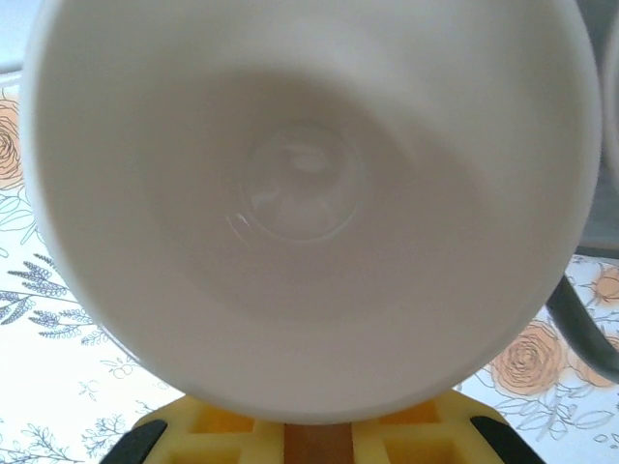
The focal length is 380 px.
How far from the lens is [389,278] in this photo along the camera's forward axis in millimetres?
86

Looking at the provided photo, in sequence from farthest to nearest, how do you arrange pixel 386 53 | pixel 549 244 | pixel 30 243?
pixel 30 243 > pixel 386 53 > pixel 549 244

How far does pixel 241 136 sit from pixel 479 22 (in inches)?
2.47

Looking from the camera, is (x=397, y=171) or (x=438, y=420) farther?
(x=397, y=171)

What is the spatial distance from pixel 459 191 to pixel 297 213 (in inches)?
1.93

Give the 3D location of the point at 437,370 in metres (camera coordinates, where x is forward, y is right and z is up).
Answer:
(0.059, 0.020, -0.022)

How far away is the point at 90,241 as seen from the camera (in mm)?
58

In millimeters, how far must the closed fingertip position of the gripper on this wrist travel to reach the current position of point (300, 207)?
48

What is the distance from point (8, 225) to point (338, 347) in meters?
0.167

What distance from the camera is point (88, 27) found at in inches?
2.26

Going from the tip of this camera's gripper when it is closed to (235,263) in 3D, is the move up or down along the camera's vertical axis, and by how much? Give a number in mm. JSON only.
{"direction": "up", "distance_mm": 28}

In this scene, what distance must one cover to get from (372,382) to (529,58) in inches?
2.42

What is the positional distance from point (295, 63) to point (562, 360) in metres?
0.190

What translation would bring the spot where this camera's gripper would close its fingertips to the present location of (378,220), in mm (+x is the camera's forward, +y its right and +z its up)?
(11, 17, 39)

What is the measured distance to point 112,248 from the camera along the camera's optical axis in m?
0.061

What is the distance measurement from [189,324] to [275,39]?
0.212ft

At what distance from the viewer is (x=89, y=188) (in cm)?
6.0

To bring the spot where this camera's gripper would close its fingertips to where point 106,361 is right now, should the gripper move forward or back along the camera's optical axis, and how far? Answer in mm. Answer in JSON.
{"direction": "forward", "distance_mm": 76}

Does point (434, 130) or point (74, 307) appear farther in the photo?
point (74, 307)

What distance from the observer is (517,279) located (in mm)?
62

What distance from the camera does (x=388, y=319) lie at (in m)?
0.075

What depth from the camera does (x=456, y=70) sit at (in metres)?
0.079

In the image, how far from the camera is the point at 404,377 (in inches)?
2.38

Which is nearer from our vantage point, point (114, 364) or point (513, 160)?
point (513, 160)

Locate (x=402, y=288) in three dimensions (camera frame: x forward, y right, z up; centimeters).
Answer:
(8.1, 1.9, -1.2)

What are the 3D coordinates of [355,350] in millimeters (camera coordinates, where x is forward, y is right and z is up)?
(68, 8, -21)

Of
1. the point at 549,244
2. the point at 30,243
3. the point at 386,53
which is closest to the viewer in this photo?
the point at 549,244
